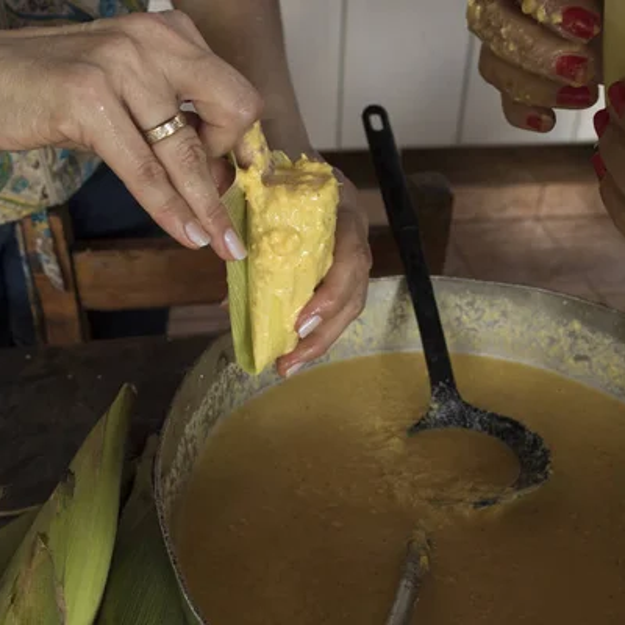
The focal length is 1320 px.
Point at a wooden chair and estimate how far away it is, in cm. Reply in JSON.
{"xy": [202, 267], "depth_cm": 110.6}
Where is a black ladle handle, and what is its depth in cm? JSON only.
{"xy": [410, 246], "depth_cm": 93.9}
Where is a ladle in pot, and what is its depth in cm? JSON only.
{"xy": [432, 327], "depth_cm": 92.4}
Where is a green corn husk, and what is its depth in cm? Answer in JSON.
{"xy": [239, 283], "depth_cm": 84.7}
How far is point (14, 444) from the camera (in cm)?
95.1
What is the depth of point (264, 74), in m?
1.03
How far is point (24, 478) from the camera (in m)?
0.92
